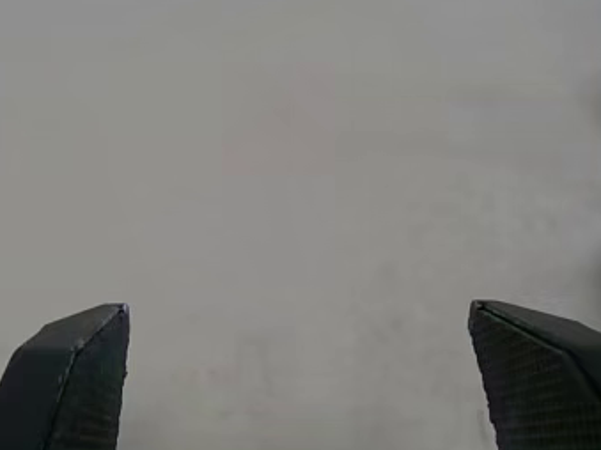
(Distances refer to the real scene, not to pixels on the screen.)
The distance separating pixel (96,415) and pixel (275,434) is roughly 8.3 cm.
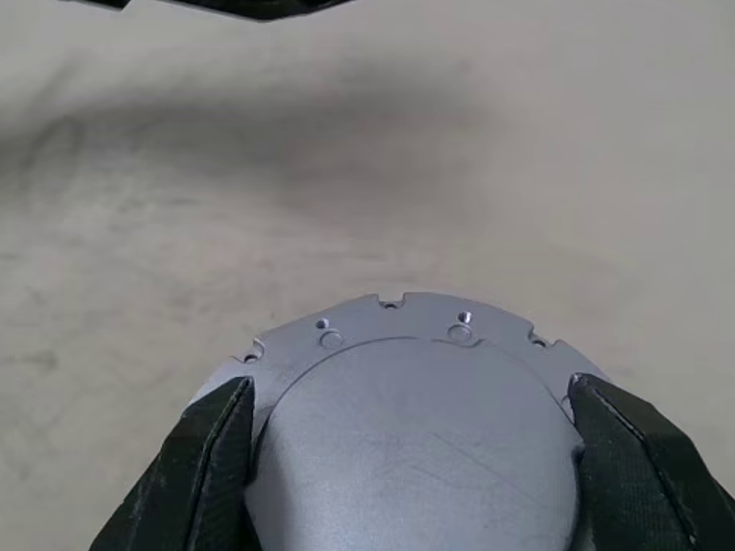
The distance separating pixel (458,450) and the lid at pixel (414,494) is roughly 1.1 cm.
